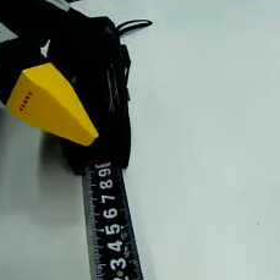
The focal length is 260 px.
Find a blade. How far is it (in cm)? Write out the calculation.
Location: (111, 229)
Edge pixels: (89, 248), (133, 238)
Span in the image = sqrt((133 - 89)^2 + (248 - 238)^2) = 45 px
Actual span: about 2.3 cm
Depth = focal length * actual span / span in the image = 260 * 2.3 / 45 = 13.3 cm
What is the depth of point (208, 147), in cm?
18.2
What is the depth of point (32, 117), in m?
0.123
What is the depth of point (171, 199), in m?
0.160
